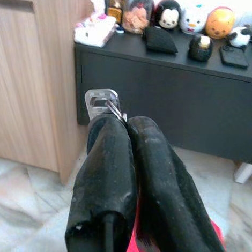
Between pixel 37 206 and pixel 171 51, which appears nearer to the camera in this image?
pixel 171 51

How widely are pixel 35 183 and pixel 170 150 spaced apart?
958mm

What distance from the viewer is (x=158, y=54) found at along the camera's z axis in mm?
687

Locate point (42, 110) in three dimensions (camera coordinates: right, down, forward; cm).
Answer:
(-26.0, -4.8, 65.6)

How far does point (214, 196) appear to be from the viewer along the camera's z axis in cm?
97.5

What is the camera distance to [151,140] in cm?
7.3

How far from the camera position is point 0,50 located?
0.55 metres

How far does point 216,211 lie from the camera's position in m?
0.92

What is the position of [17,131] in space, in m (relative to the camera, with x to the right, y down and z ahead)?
(-0.386, 0.018, 0.747)

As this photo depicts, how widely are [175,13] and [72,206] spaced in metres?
0.93

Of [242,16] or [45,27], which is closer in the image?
[45,27]

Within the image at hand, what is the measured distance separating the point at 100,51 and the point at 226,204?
2.675ft

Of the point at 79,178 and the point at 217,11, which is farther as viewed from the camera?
the point at 217,11

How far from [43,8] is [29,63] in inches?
5.67

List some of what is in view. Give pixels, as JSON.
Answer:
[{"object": "key ring", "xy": [102, 102]}]

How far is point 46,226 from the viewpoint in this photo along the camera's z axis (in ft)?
2.60

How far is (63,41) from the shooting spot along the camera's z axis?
0.60 m

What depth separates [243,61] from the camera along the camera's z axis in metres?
0.69
